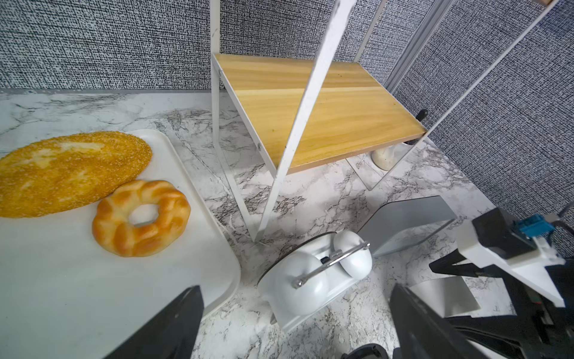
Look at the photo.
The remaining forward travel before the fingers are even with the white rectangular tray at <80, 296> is 0.076 metres.
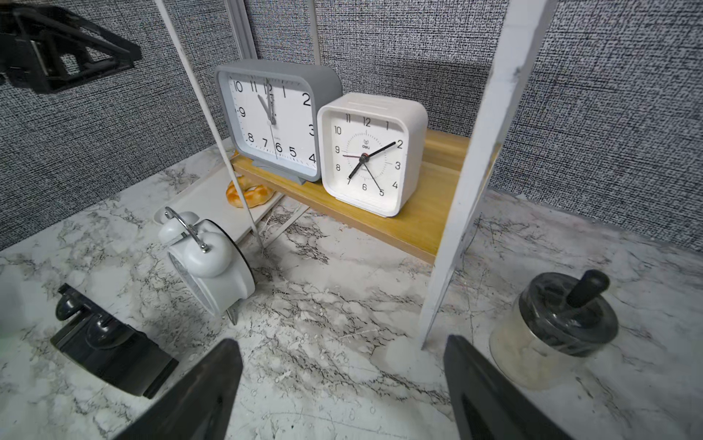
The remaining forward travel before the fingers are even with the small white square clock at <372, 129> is 0.149 metres.
